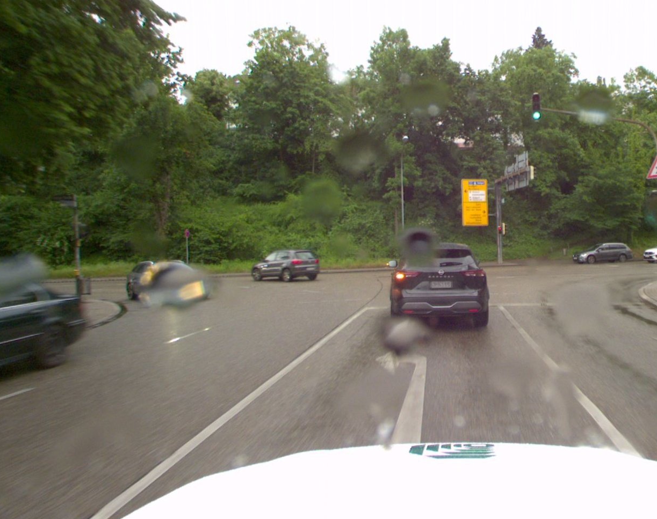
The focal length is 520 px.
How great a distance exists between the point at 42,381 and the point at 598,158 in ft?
143

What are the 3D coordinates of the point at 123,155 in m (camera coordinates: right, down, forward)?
(-13.72, -7.22, 40.45)

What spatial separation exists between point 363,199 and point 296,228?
6571 mm

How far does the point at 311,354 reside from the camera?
785 cm

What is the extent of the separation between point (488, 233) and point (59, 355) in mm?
40048

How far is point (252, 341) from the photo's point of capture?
382 inches

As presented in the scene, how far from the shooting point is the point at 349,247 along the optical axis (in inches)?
1727

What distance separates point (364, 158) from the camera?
5632cm

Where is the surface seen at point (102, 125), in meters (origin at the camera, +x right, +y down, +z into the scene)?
(-4.63, -2.85, 12.46)

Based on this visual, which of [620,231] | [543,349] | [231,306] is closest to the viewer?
[543,349]

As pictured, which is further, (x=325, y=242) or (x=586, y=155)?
(x=586, y=155)

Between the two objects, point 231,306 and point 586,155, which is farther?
point 586,155

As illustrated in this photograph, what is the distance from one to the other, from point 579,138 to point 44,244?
47055 millimetres

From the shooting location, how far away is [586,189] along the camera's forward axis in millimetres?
39771

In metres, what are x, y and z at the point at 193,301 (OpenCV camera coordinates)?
(-4.48, 1.45, 19.92)

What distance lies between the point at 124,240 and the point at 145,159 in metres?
6.98

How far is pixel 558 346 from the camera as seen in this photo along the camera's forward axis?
7.38 m

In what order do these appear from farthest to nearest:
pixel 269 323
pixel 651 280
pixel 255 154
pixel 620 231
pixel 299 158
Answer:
pixel 299 158
pixel 255 154
pixel 620 231
pixel 651 280
pixel 269 323

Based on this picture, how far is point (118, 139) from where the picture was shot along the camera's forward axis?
12729 mm

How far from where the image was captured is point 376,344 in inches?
336

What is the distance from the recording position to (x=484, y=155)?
138ft

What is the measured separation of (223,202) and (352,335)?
46.3 metres

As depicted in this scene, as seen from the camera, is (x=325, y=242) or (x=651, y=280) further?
(x=325, y=242)
